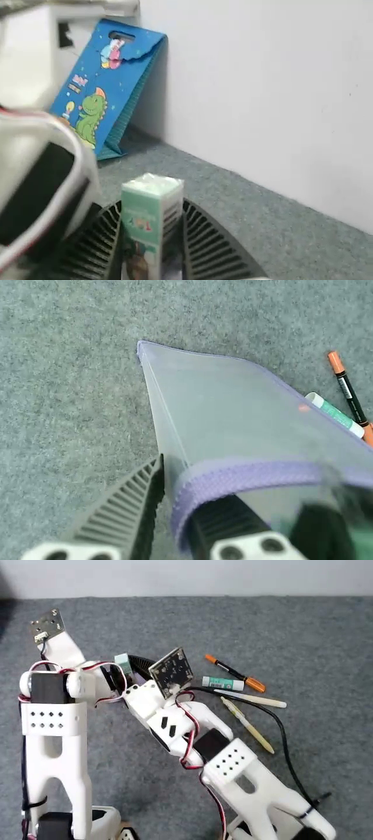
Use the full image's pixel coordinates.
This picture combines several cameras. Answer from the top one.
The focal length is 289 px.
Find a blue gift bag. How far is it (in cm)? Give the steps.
Position in the image: (107, 85)
Endpoints: (83, 138), (128, 25)
Apparent span = √((128 − 83)² + (138 − 25)²) = 122 px
True span ≈ 24.0 cm
Distance = focal length × true span / apparent span = 289 × 24.0 / 122 = 56.9 cm
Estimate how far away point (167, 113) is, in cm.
59.2
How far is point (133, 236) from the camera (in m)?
0.104
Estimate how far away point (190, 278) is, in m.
0.079
